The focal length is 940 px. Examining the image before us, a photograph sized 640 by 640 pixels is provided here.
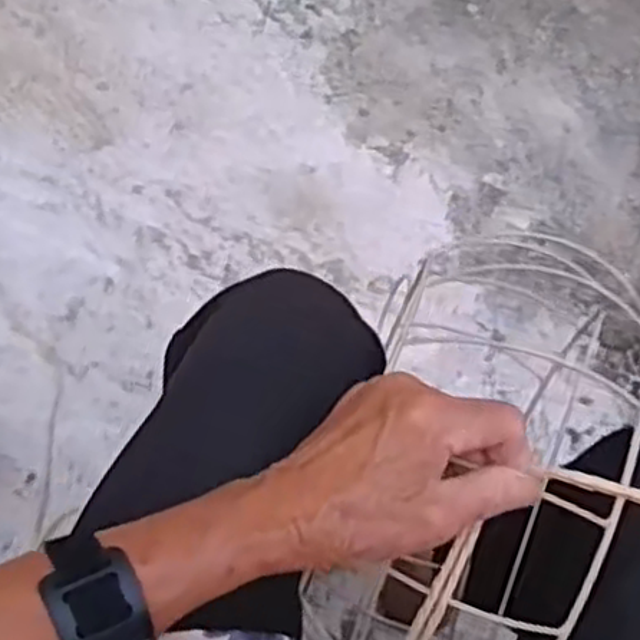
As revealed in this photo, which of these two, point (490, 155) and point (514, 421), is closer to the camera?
point (514, 421)

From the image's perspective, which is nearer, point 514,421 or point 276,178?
point 514,421

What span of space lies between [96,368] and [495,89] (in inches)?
26.51

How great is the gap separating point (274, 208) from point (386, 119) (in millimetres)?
208

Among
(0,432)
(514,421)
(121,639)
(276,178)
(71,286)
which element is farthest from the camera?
(276,178)

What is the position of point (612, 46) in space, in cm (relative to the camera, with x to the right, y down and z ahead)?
(41.1, -38.8, 139.6)

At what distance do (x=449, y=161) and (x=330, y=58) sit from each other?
9.13 inches

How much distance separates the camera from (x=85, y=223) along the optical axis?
44.45 inches

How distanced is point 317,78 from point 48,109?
367mm

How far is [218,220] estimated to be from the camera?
1.159 meters

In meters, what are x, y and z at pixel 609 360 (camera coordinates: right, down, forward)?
(0.329, 0.048, 1.113)

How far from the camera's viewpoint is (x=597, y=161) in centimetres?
127.6

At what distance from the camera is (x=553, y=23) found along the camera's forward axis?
1400 mm

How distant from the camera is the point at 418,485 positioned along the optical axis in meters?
0.393

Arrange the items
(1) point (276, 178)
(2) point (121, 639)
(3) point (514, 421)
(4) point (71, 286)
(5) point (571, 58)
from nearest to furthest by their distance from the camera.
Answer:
(2) point (121, 639)
(3) point (514, 421)
(4) point (71, 286)
(1) point (276, 178)
(5) point (571, 58)

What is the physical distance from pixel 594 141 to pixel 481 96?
0.160 meters

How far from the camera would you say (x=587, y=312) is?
1.136 meters

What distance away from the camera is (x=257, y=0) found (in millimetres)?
1361

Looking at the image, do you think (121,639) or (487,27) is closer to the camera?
(121,639)

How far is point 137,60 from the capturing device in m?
1.285

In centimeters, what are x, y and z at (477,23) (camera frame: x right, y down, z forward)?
(22.0, -42.2, 138.2)

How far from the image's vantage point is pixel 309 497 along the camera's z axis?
39.2 cm

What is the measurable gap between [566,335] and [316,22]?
574mm
